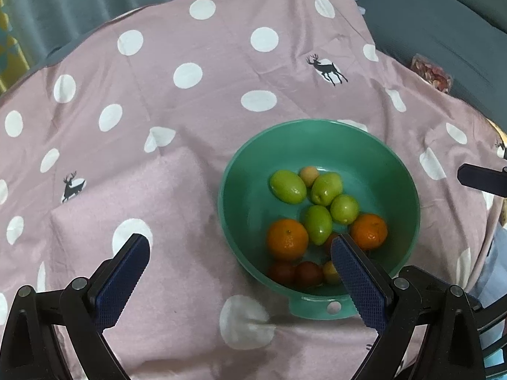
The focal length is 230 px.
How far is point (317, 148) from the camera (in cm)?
28.3
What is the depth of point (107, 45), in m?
0.425
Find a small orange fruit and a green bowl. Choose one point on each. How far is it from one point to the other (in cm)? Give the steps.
Small orange fruit: at (287, 240), depth ≈ 21.5 cm
Green bowl: at (373, 173), depth ≈ 25.3 cm
Gap across the image ≈ 13.7 cm
Depth gap = 25.3 - 21.5 = 3.8 cm
Total distance = √(gap across the image² + depth gap²) = √(13.7² + 3.8²) = 14.2 cm
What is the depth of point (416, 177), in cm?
28.3
